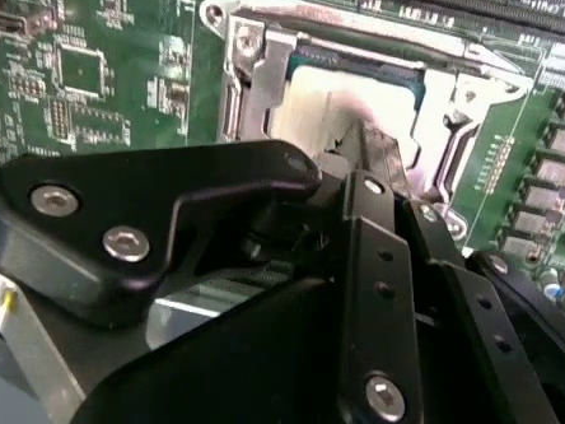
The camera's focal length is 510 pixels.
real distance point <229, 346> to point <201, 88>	5 inches.
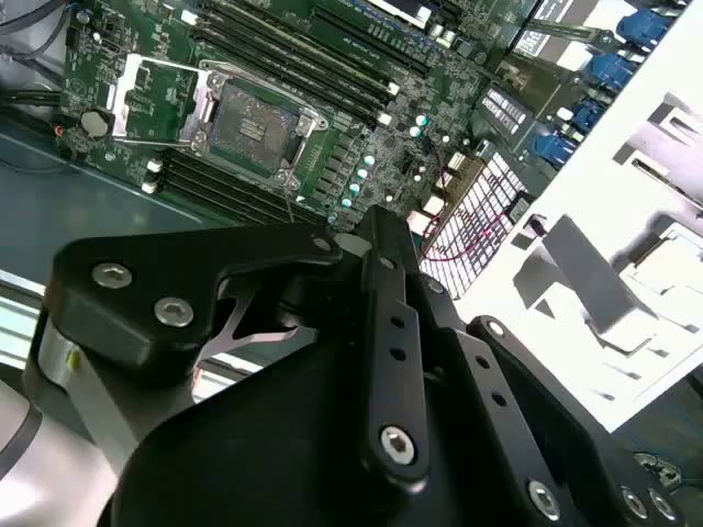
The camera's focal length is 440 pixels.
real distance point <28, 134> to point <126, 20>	5 inches.
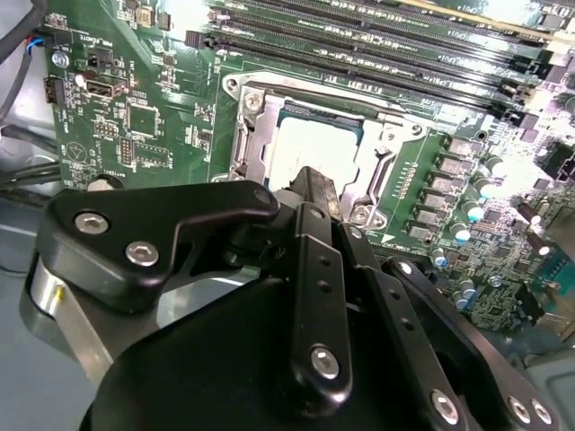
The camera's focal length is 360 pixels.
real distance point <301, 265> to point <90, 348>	2 inches.
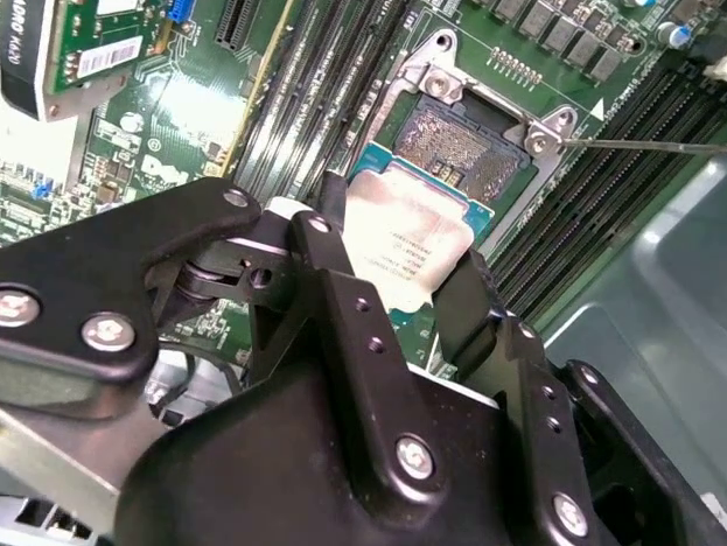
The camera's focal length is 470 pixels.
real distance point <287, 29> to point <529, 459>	6 inches.
